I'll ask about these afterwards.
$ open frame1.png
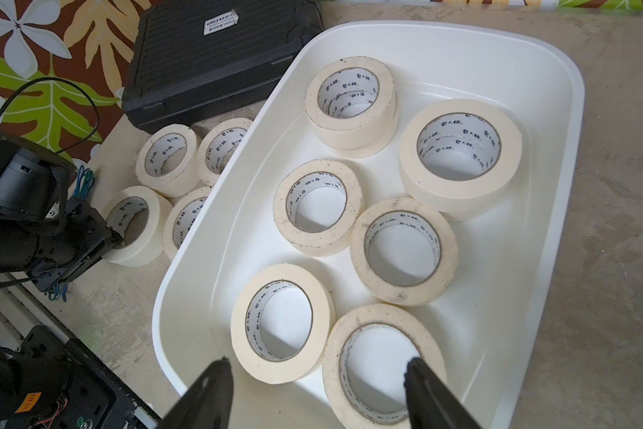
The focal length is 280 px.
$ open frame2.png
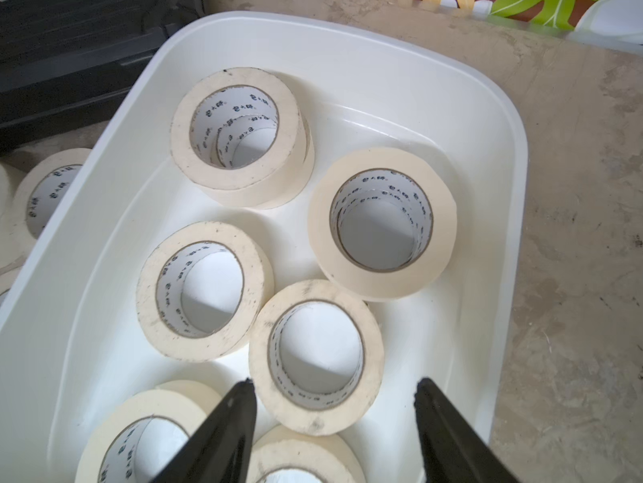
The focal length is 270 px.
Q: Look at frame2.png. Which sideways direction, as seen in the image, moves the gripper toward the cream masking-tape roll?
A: Left.
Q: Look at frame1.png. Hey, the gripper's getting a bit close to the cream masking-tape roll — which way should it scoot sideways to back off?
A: Left.
